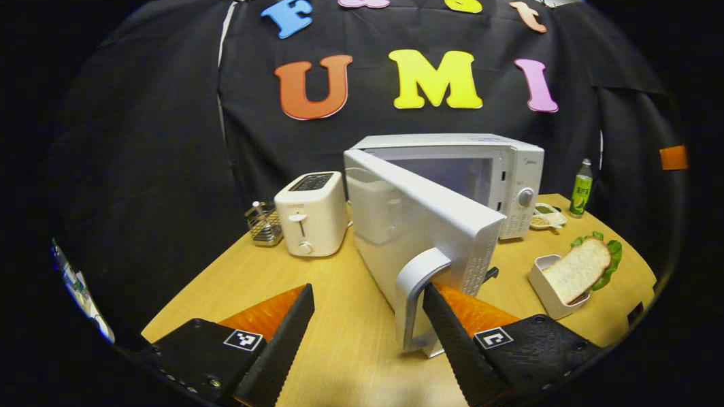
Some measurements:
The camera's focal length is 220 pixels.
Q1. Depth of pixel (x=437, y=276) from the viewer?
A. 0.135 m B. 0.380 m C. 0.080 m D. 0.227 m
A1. A

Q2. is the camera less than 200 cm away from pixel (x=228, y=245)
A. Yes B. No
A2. A

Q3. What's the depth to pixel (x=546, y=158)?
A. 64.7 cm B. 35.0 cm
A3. A

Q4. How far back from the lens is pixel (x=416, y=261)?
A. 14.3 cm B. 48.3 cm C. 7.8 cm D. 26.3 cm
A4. A

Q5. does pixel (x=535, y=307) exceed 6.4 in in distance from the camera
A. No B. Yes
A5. B

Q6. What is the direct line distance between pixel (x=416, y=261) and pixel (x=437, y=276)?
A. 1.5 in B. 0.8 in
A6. B

